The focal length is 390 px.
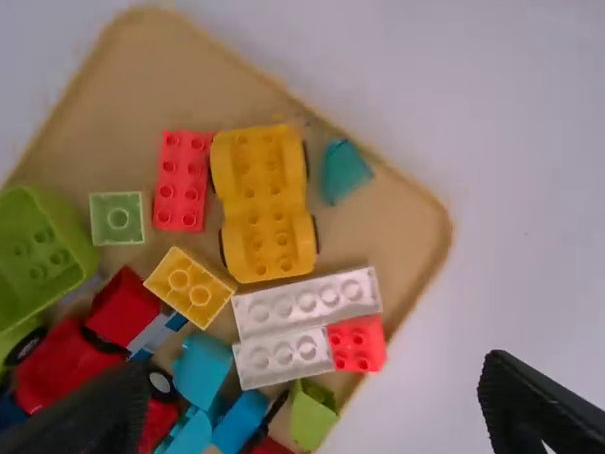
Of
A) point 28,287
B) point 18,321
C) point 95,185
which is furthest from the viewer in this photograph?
point 95,185

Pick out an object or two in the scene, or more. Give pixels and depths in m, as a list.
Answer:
- red brick (182, 180): 0.263 m
- green block (35, 255): 0.250 m
- yellow wheeled chassis (264, 204): 0.255 m
- small yellow brick (191, 287): 0.254 m

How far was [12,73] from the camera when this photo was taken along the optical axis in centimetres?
27.4

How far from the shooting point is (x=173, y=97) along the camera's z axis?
27.4cm

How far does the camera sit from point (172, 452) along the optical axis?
244mm

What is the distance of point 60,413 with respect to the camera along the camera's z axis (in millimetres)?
66

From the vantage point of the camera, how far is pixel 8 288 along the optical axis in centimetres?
24.7

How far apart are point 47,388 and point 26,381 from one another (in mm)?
13

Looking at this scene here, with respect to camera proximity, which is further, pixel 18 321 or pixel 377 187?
pixel 377 187

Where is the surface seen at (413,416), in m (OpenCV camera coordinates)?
(0.083, 0.143, 0.287)

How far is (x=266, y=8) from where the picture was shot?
27.8 centimetres

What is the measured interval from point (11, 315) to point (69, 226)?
0.207ft

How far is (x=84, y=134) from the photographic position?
273mm

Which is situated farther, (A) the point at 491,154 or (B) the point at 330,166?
(A) the point at 491,154

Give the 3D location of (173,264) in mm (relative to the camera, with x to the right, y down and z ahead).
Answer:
(-83, 24, 254)

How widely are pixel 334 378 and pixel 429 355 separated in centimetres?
7.3

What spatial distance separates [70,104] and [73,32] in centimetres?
5.0

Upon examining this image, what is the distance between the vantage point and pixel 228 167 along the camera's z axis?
9.70 inches
